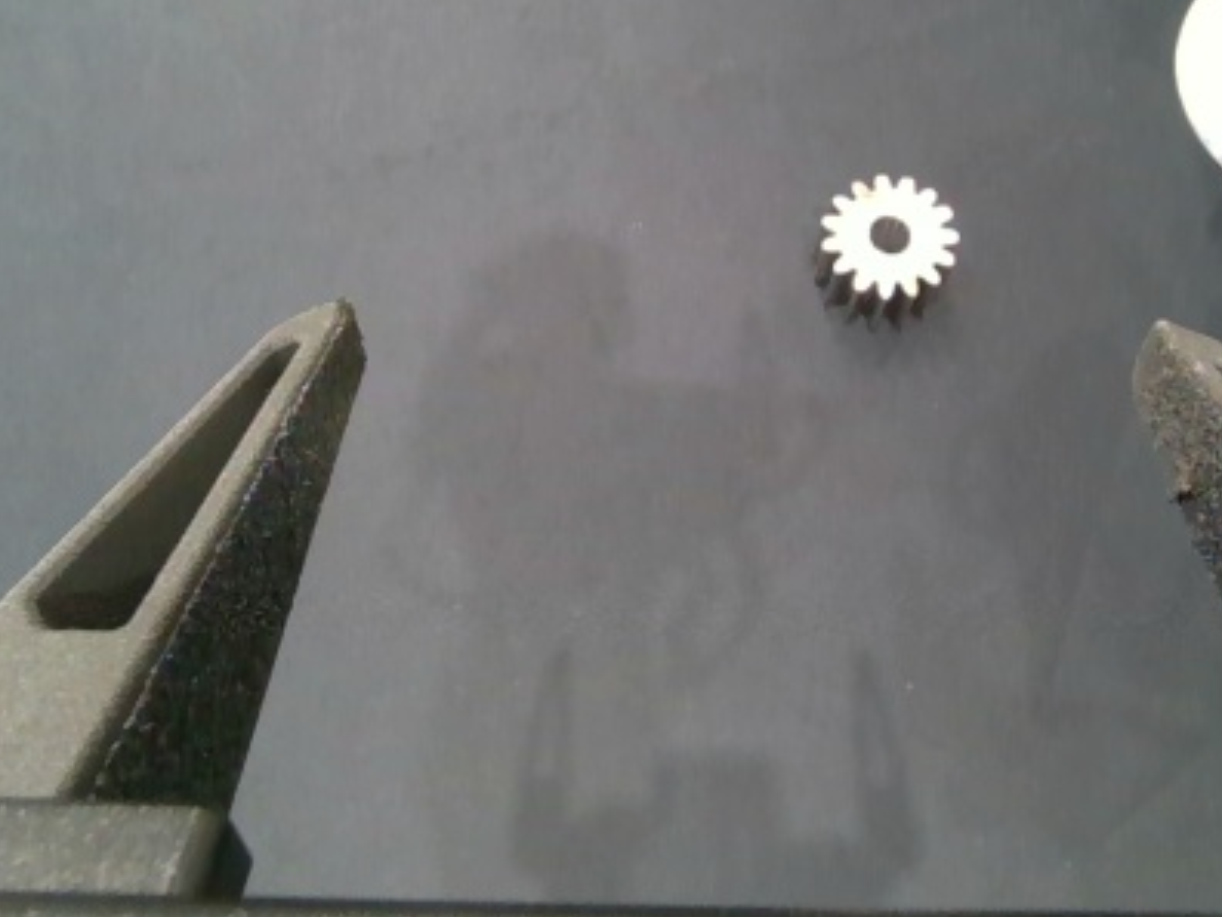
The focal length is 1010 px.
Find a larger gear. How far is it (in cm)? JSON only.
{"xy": [890, 236], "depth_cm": 38.6}
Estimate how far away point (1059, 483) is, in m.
0.376
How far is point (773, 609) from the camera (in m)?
0.363
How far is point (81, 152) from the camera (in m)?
0.424
